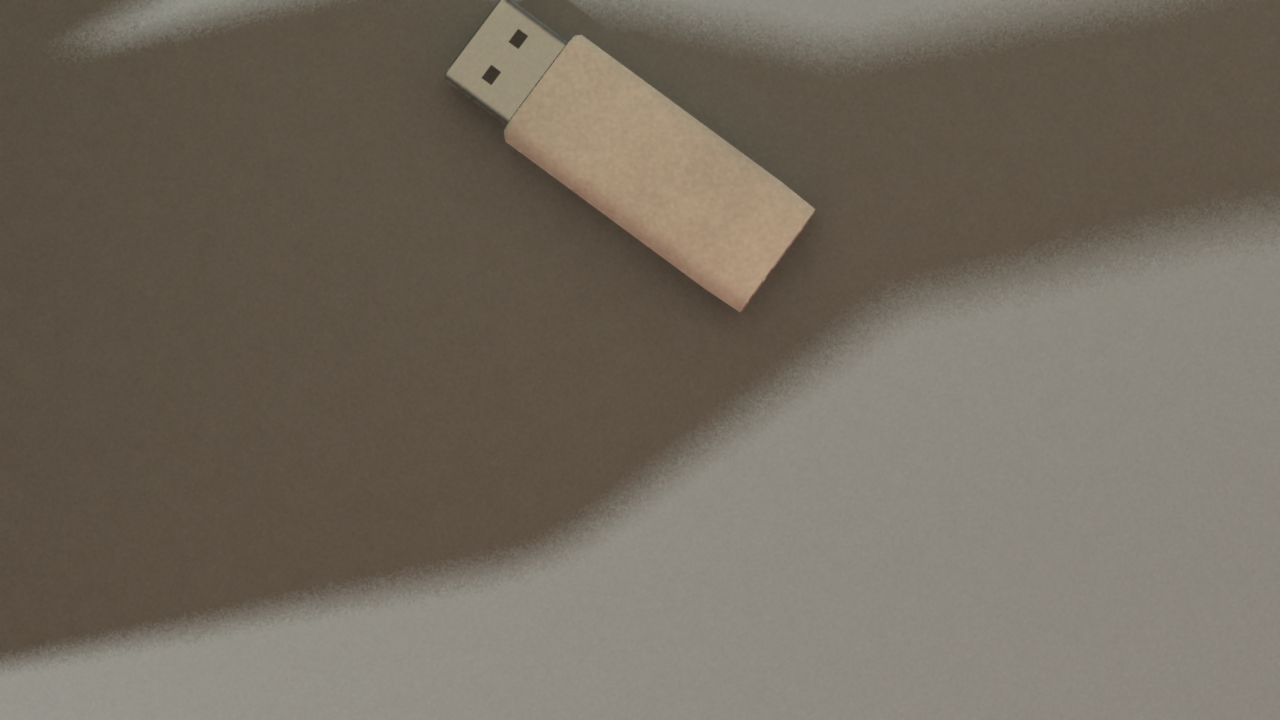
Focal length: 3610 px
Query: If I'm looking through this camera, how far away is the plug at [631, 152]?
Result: About 50.1 cm.
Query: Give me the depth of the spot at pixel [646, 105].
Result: About 50.1 cm.
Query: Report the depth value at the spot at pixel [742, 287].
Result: About 50.0 cm.
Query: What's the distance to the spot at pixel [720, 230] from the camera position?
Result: About 50.0 cm.
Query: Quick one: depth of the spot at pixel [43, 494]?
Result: About 50.7 cm.
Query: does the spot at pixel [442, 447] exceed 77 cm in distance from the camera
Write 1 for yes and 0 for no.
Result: 0
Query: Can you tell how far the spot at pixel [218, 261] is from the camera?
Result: About 50.9 cm.
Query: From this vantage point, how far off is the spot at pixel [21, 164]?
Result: About 51.0 cm.
